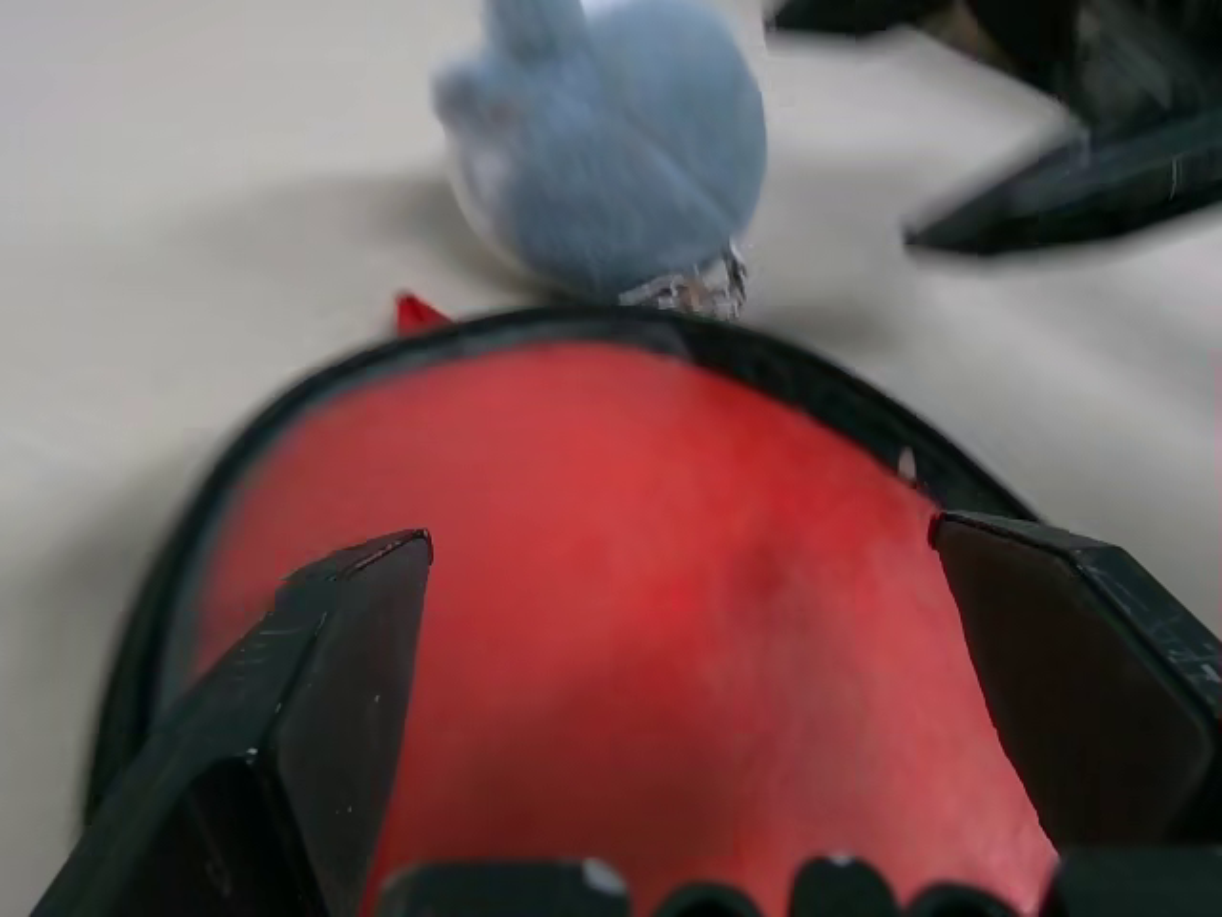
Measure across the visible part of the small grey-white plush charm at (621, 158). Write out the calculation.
True span ≈ 7.8 cm
Opposite edges: (453, 158), (766, 158)
Span in the image = 766 - 453 = 313 px
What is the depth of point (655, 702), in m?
0.117
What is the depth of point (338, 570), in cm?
8.0
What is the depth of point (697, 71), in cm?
16.7
